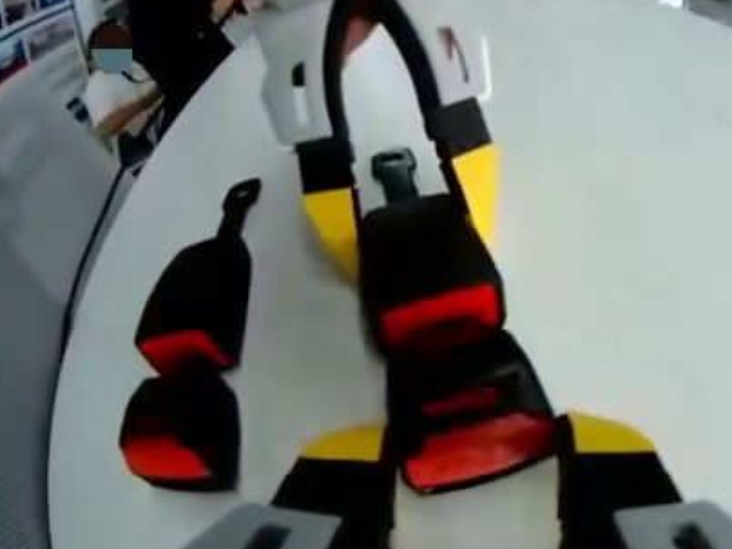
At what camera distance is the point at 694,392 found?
10.3 cm

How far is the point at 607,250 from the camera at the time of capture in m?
0.159

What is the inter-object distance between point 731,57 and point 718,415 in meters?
0.635

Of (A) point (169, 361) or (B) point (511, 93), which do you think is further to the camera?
(B) point (511, 93)

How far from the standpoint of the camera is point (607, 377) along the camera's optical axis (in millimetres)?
121

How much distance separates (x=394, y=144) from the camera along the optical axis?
268mm

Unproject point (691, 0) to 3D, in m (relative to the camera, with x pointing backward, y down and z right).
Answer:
(-2.566, -3.592, 3.876)

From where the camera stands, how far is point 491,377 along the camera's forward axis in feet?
0.351

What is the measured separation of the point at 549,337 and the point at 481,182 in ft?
0.239

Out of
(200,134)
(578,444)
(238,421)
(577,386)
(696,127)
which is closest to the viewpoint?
(578,444)

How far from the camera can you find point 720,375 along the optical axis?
10.1cm

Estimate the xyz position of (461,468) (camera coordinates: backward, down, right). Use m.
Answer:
(-0.097, 0.056, 0.024)

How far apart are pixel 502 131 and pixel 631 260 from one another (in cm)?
14.3

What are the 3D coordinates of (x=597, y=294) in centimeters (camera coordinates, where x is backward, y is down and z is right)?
(-14.6, 1.0, 10.0)

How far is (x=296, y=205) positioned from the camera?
24.4 cm

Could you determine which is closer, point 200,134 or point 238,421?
point 238,421

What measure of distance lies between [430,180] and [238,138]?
0.224 metres

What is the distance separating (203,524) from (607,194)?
0.869 feet

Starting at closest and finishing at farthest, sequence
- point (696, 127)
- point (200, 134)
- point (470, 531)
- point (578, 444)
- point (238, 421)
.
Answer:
1. point (578, 444)
2. point (470, 531)
3. point (238, 421)
4. point (696, 127)
5. point (200, 134)

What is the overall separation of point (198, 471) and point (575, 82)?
1.324 ft

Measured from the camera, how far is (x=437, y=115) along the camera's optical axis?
0.147 meters

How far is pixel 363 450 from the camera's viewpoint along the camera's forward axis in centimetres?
9.4

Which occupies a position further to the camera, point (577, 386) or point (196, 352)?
point (196, 352)
